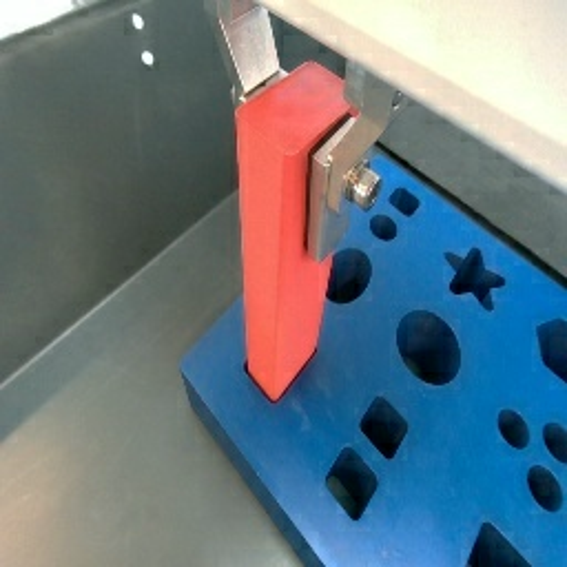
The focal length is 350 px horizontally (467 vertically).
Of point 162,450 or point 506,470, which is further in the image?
point 162,450

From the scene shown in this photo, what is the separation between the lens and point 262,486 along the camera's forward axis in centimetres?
19.4

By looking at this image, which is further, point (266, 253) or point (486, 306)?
point (486, 306)

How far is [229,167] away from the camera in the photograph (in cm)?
34.8

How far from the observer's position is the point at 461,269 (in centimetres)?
27.5

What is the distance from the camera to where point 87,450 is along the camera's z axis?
0.238m

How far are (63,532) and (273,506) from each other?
135 mm

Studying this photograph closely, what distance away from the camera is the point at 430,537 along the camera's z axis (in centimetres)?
17.8

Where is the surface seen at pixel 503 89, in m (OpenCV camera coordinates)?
(0.042, -0.027, 0.063)

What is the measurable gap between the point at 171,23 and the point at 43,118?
0.108 m

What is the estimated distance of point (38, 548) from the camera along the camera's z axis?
0.211m

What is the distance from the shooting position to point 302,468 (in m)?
0.192

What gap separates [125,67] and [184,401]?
19.0cm

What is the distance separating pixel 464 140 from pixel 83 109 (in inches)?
13.92

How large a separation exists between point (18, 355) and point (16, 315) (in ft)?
0.084

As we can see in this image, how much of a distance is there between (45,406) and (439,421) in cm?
27.1

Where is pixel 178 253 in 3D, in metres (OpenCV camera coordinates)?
(-0.092, -0.021, 0.322)

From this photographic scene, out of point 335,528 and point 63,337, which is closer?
point 335,528

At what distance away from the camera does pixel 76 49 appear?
0.228 m

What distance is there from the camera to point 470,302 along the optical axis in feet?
0.818

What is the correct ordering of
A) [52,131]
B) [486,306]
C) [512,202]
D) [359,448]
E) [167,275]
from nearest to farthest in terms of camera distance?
[359,448] < [52,131] < [486,306] < [167,275] < [512,202]

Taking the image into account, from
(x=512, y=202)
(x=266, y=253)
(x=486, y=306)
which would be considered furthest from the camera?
(x=512, y=202)

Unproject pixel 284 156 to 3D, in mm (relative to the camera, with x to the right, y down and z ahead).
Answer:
(2, -29, 107)
